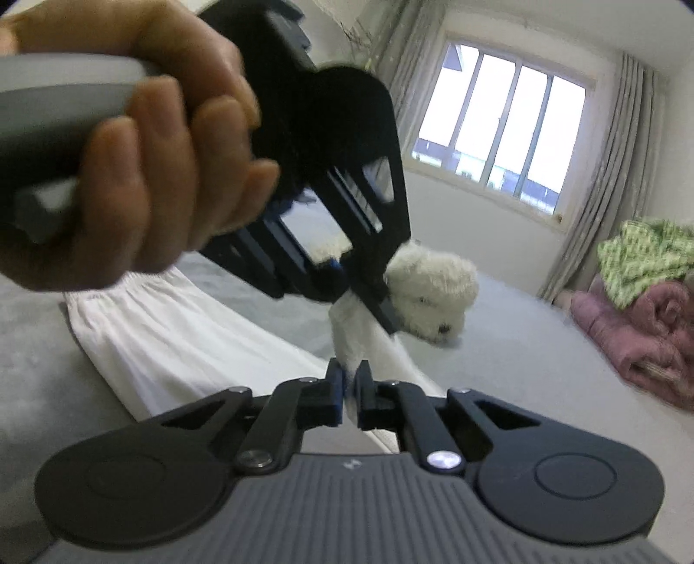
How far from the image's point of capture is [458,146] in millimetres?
2374

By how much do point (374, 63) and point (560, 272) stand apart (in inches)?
87.97

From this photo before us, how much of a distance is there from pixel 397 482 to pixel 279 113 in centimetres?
12.0

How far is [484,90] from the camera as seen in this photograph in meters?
2.190

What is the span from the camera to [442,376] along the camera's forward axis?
326 millimetres

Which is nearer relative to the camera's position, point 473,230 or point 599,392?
point 599,392

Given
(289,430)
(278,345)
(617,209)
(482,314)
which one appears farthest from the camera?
(617,209)

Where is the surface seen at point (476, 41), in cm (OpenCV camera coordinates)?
(108.9, -212.0, 201.5)

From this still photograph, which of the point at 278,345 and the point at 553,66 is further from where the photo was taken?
the point at 553,66

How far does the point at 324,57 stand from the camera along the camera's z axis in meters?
2.038

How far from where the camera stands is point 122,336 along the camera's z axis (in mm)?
185

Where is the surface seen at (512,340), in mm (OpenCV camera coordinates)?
(298, 98, 531)

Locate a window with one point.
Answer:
[499,130]

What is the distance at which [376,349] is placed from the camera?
166 mm

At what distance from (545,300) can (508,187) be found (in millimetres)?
954

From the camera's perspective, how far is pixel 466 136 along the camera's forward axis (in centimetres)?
233.3

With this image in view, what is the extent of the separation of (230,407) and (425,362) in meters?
0.297

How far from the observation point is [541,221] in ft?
6.598
